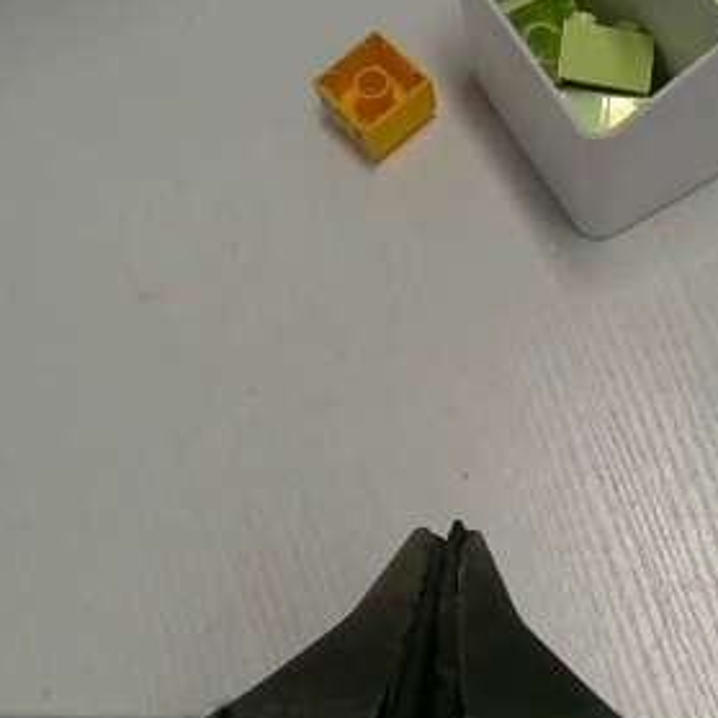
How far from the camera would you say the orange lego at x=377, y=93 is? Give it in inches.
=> It's roughly 15in from the lens.
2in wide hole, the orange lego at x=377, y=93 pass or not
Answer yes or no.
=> Yes.
